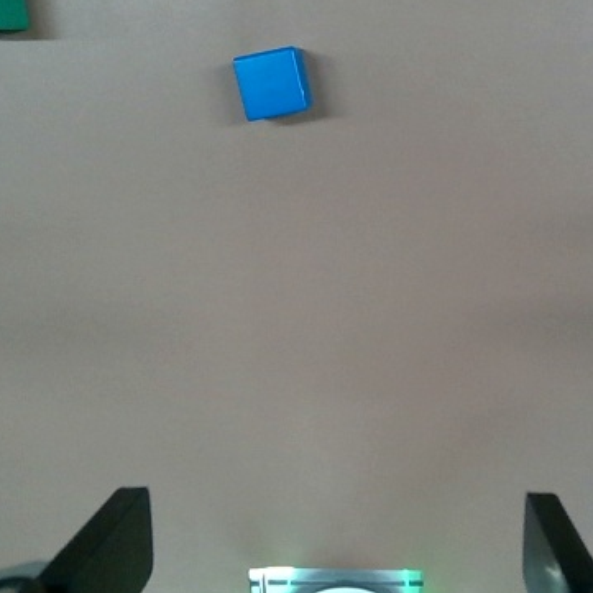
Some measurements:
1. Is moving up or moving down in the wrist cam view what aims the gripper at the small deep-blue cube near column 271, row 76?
Up in the wrist-cam view.
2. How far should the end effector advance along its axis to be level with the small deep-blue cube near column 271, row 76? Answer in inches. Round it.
14 inches from the fingertips.
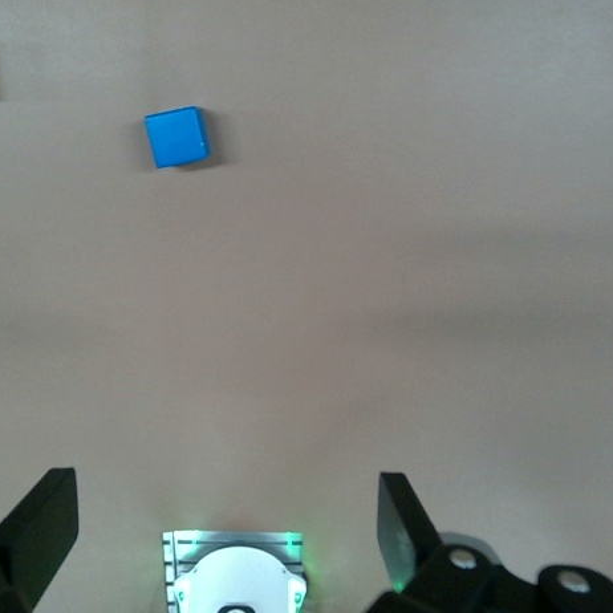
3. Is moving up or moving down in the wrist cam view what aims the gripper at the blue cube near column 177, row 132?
Up in the wrist-cam view.
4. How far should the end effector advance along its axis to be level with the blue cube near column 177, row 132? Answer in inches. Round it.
14 inches from the fingertips.
